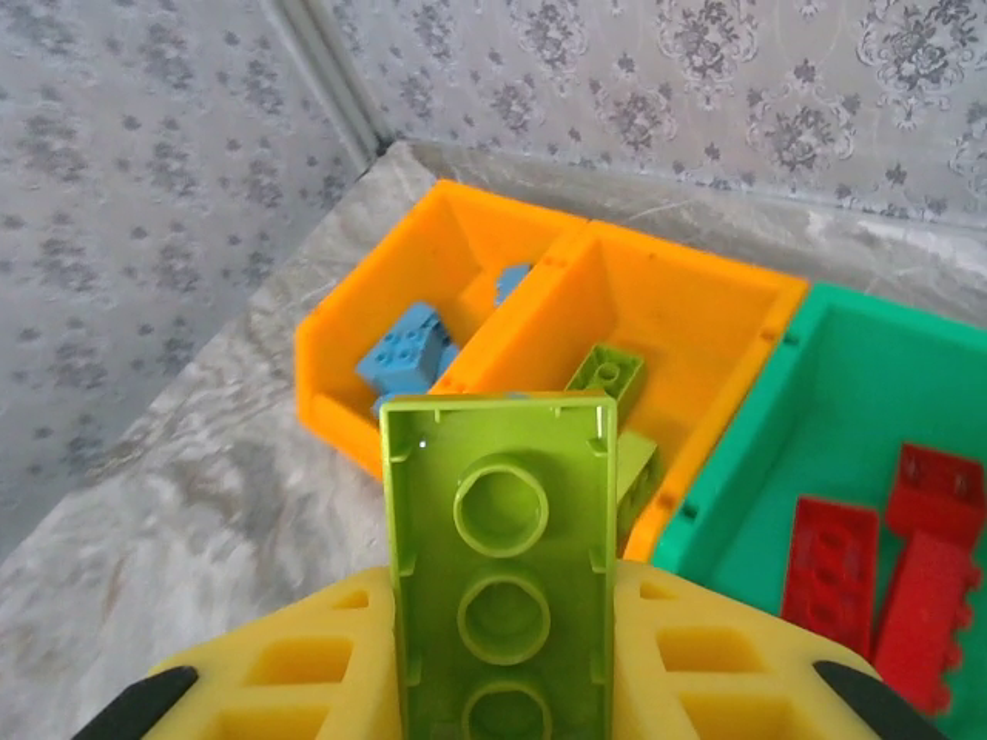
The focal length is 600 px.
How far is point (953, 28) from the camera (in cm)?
29.3
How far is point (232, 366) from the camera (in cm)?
48.7
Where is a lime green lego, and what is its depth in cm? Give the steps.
Pixel: (498, 484)
Edge pixels: (392, 567), (613, 567)
Size in the image = 613 - 392 = 221 px
Actual size ≈ 2.8 cm
Distance from the camera = focal length * actual size / size in the image = 600 * 2.8 / 221 = 7.6 cm
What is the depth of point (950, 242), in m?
0.346
